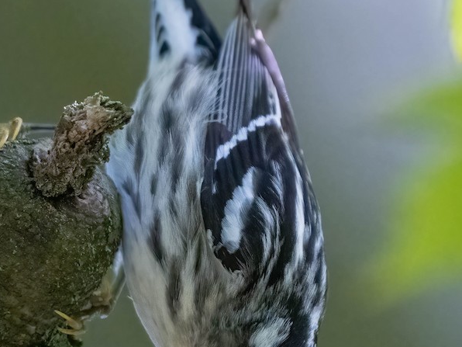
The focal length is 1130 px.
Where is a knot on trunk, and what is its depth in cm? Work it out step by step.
Pixel: (77, 144)
Opposite edges: (41, 193), (112, 100)
Size in pixels = √((112 - 41)² + (193 - 100)²) = 117 px
Real size ≈ 2.1 cm
Distance = focal length · real size / size in pixels = 1130 · 2.1 / 117 = 20.3 cm
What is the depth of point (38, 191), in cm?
21.1
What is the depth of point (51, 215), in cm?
21.0
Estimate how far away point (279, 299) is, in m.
0.265
